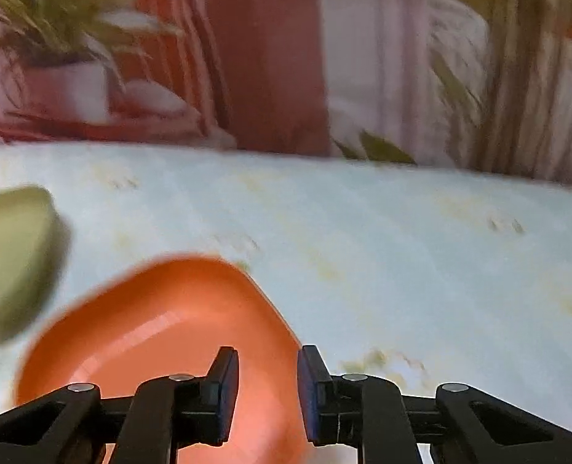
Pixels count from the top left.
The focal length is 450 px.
What distance is point (165, 158) from the camera at?
[A] 25 centimeters
[B] 42 centimeters
[B] 42 centimeters
Tell me the distance from the viewpoint to the table located at (472, 262).
[A] 16 centimeters
[B] 28 centimeters
[B] 28 centimeters
How far back from the lens is the orange bowl located at (163, 347)?
[A] 7 centimeters
[B] 24 centimeters
[C] 13 centimeters
[B] 24 centimeters
Depth of point (364, 407) from the viewer?
[A] 14 centimeters
[B] 8 centimeters
[B] 8 centimeters
Point (275, 393) vs point (163, 435): is the first one nearer the camera?
[A] Yes
[B] No
[B] No
